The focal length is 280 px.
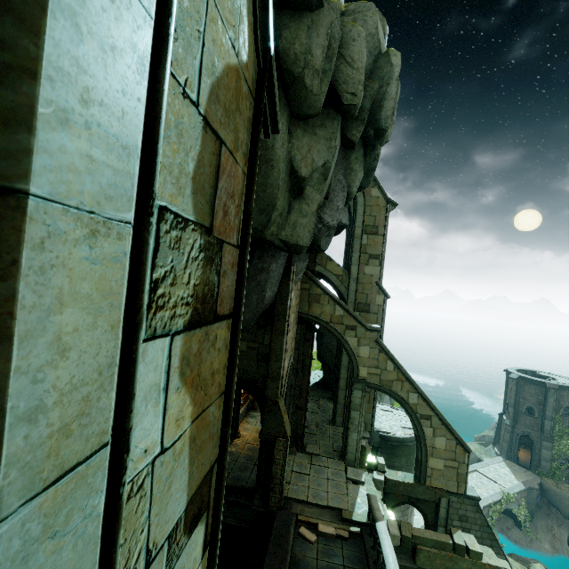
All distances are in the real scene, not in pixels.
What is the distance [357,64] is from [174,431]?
41.3 ft

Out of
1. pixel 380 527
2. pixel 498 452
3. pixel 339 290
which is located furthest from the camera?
pixel 498 452

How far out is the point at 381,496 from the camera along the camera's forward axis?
13992mm

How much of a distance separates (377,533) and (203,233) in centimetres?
1188

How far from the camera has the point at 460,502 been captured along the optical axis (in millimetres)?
14539

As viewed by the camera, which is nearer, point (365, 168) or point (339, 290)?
point (365, 168)

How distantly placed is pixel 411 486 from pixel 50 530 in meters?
18.6

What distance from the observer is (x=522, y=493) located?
27734 mm

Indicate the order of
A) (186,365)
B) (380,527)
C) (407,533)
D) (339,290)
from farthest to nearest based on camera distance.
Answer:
1. (339,290)
2. (407,533)
3. (380,527)
4. (186,365)

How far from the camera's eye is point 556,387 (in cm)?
2997

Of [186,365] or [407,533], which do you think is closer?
[186,365]

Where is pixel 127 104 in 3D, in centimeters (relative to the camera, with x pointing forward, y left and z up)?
(101, 56, 64)

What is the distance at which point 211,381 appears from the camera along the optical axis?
2271 mm

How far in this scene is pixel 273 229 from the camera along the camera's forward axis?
10.2m

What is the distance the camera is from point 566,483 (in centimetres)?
2936

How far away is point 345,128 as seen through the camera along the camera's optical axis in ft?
38.7

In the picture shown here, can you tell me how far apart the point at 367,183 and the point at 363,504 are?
1487 centimetres

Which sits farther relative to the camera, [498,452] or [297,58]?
[498,452]

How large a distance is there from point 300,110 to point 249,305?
735 cm

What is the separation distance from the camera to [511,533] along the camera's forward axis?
27953 mm

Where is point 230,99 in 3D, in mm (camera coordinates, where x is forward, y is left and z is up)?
(2094, 396, 1364)

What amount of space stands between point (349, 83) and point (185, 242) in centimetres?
1143

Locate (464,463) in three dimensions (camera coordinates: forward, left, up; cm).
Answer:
(1454, -920, -916)
